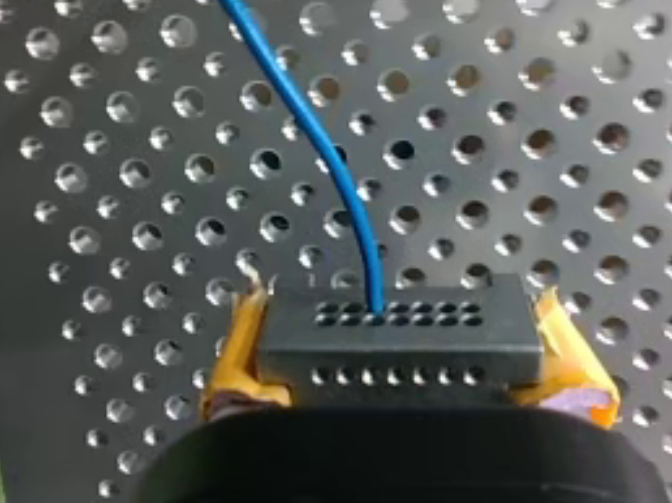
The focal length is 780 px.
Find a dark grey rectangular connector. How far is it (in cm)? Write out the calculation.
Position in the image: (441, 353)
Endpoints: (258, 351), (536, 338)
Apparent span = sqrt((536 - 258)^2 + (351 - 338)^2) = 278 px
Physical span: about 4.0 cm
Depth = focal length * physical span / apparent span = 780 * 4.0 / 278 = 11.2 cm
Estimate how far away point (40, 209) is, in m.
0.243
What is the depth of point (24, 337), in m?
0.256
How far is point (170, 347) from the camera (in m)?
0.257
